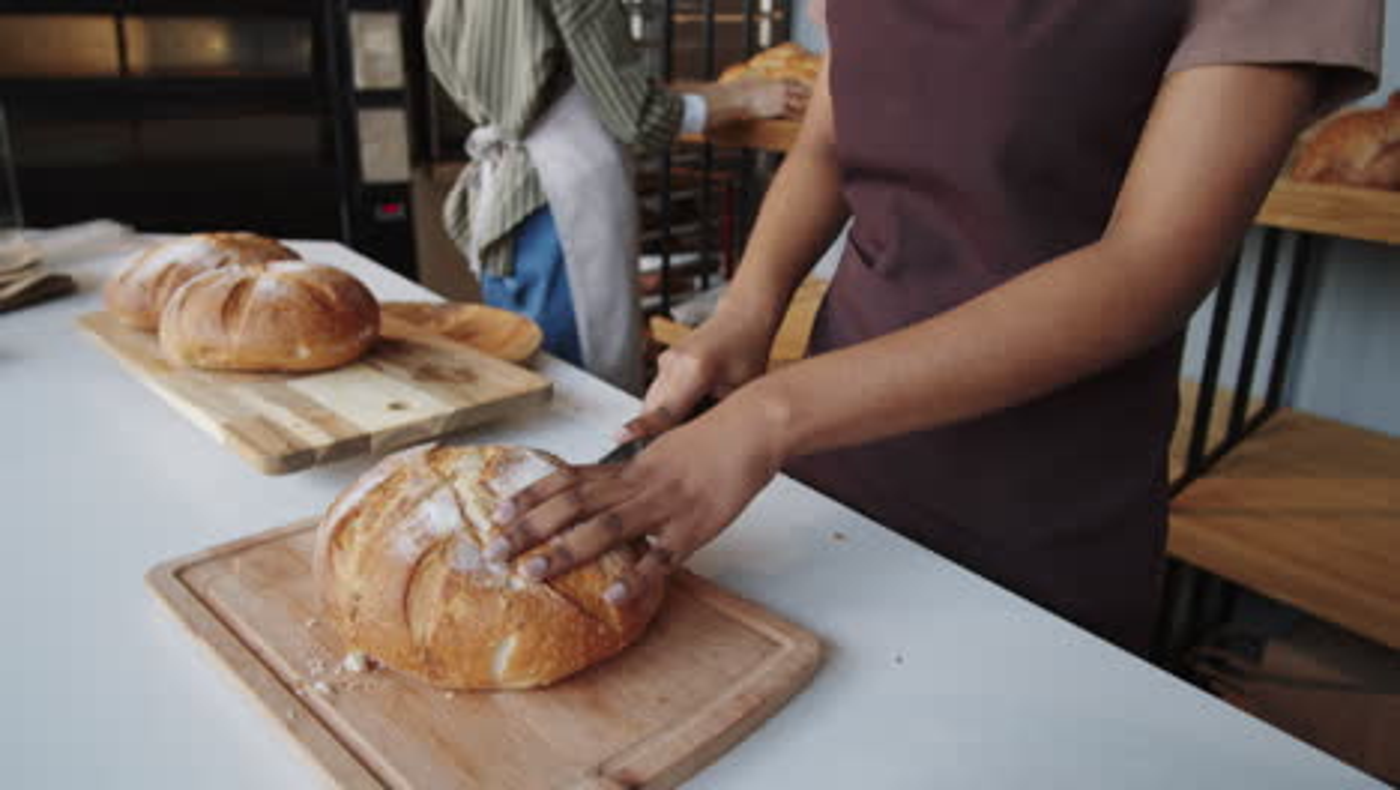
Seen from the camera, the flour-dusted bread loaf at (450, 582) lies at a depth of 855 mm.
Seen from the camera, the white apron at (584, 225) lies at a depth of 2028 mm.
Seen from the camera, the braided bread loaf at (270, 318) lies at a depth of 1231 mm.
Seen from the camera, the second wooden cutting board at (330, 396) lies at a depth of 1207 mm.
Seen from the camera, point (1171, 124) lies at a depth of 915 mm.
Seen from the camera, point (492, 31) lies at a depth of 1899 mm.
